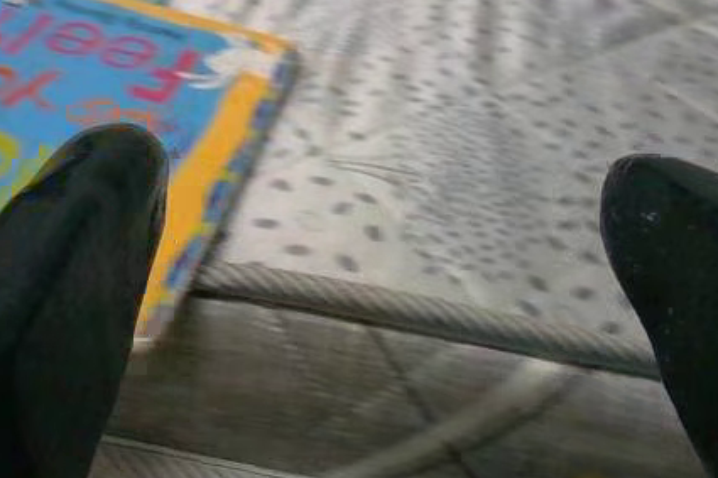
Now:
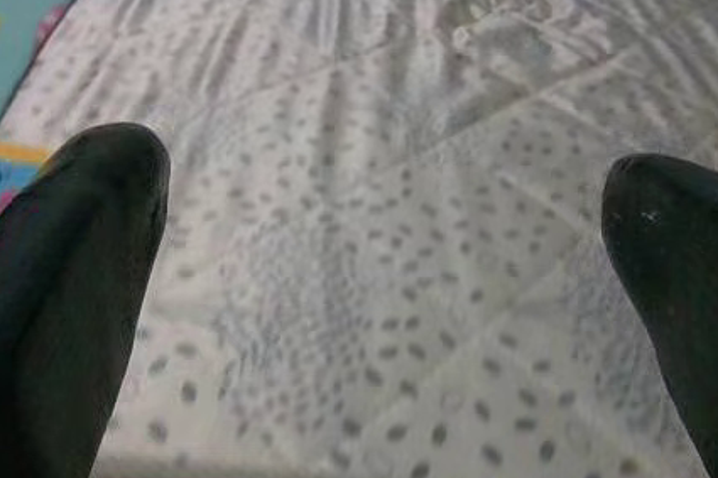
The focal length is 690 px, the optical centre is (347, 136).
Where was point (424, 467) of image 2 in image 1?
[616, 326]
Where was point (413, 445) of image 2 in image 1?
[600, 305]
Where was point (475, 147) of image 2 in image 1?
[633, 62]
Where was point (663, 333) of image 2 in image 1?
on the gripper
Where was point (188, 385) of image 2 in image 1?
[371, 228]
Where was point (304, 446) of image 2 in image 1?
[492, 293]
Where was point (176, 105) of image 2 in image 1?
[332, 1]
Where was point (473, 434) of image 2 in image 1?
hidden
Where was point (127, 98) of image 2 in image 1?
out of view
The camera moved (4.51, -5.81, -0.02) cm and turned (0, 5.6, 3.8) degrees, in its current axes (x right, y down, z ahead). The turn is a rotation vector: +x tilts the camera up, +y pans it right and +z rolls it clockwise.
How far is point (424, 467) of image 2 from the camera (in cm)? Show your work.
Same point in image 1: (616, 326)
Lens distortion: small
Without the rotation = (616, 326) rotated by (0, -5.6, -3.8) degrees = (552, 304)
Disparity in y = 304 − 467 = -163 px
Pixels from centre = 304 − 136 = 168 px
Depth = (focal length × move down − pixels from centre × move ahead) / disparity = (690 × (-5.81) − 168 × (-0.02)) / (-163) = (-4008.9 − (-3.36)) / (-163) = -4005.54 / (-163) = 24.6 cm
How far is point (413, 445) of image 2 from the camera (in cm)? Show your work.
Same point in image 1: (600, 305)
Lens distortion: small
Without the rotation = (600, 305) rotated by (0, -5.6, -3.8) degrees = (536, 285)
Disparity in y = 285 − 445 = -160 px
Pixels from centre = 285 − 136 = 149 px
Depth = (focal length × move down − pixels from centre × move ahead) / disparity = (690 × (-5.81) − 149 × (-0.02)) / (-160) = (-4008.9 − (-2.98)) / (-160) = -4005.92 / (-160) = 25.0 cm
